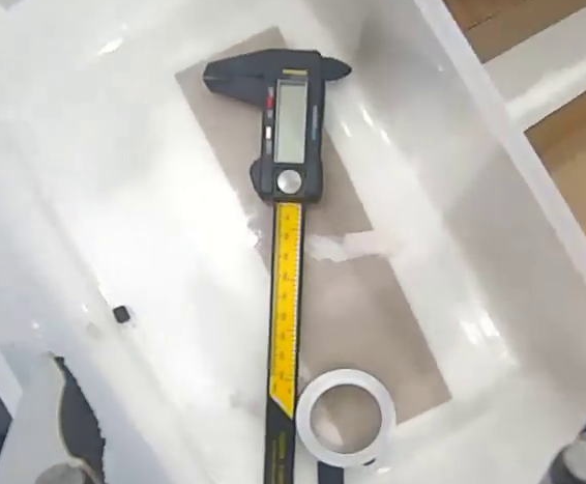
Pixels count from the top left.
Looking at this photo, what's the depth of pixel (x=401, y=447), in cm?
24.3 cm
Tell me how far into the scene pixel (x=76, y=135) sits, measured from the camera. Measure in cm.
27.8 cm
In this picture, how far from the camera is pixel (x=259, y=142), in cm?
27.1 cm
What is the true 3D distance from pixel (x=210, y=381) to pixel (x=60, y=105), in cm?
16.6 cm
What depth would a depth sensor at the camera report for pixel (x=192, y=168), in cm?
27.2 cm
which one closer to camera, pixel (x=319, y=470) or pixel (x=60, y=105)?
Pixel (x=319, y=470)
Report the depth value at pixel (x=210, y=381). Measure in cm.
25.5 cm
